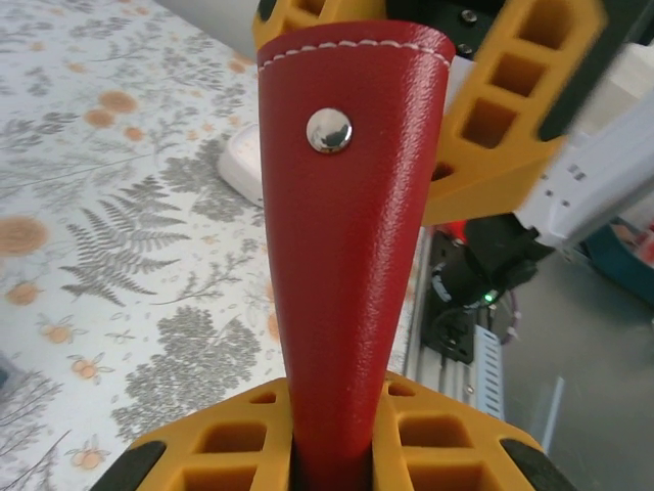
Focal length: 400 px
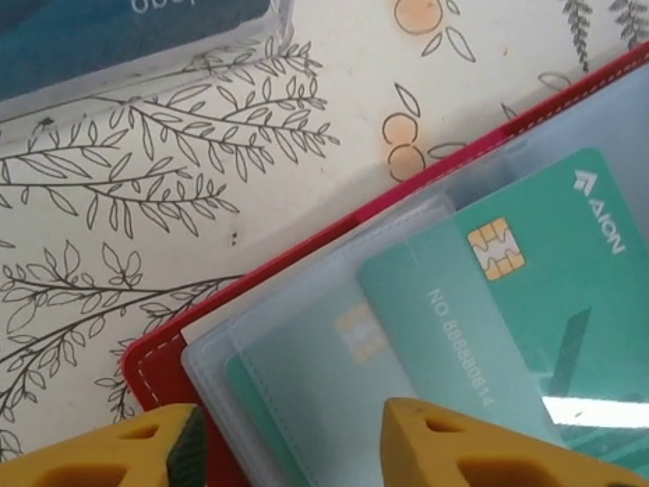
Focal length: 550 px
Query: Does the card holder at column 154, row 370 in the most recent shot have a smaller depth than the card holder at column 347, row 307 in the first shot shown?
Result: No
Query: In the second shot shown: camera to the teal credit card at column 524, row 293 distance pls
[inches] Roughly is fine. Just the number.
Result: 5
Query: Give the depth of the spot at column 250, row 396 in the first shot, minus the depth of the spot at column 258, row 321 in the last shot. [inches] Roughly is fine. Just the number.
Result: -1
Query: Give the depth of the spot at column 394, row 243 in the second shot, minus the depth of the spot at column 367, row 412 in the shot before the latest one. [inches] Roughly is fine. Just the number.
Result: 2
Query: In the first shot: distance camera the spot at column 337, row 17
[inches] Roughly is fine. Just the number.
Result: 4
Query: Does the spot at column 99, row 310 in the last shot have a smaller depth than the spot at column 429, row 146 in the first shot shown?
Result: No
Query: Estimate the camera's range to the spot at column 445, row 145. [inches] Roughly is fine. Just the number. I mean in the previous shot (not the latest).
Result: 4
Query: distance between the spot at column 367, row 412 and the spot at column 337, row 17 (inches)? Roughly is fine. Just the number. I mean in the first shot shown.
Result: 4
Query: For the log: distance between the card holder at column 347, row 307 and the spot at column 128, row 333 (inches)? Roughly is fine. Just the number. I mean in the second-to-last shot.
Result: 12
